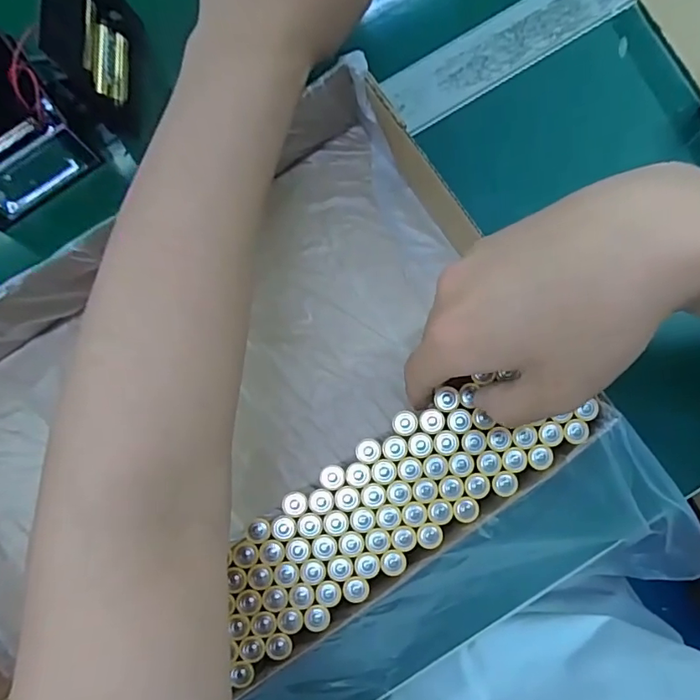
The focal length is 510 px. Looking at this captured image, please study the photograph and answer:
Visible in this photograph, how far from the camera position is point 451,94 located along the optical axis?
367 mm

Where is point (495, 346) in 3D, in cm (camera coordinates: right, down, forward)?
(6.0, 0.0, 20.3)

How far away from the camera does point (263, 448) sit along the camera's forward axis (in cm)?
32.8

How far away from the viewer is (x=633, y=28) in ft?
1.190

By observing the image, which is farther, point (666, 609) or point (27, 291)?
point (666, 609)

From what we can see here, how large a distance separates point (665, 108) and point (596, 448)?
0.244 m

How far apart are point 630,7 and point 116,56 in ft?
1.139

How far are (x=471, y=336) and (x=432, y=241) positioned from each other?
14.6 centimetres

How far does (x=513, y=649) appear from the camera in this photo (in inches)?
12.46

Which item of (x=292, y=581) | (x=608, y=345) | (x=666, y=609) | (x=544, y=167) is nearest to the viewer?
(x=608, y=345)

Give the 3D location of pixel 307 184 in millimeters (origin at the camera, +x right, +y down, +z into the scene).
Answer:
(-23, -105, 359)

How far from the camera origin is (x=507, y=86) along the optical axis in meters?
0.365

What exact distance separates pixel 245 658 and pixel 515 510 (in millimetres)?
164

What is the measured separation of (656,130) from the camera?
0.346 metres

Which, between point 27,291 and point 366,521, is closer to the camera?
point 366,521

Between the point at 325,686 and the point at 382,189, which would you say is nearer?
the point at 325,686

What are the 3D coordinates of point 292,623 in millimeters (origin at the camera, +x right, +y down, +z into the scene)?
(-29, 147, 263)

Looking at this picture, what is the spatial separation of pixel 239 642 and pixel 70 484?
12.7 cm

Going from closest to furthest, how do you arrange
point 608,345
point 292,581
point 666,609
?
1. point 608,345
2. point 292,581
3. point 666,609

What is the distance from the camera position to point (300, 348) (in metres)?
0.337

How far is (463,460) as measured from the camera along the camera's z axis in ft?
0.883

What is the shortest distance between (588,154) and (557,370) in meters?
0.228

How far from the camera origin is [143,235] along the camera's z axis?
240 millimetres
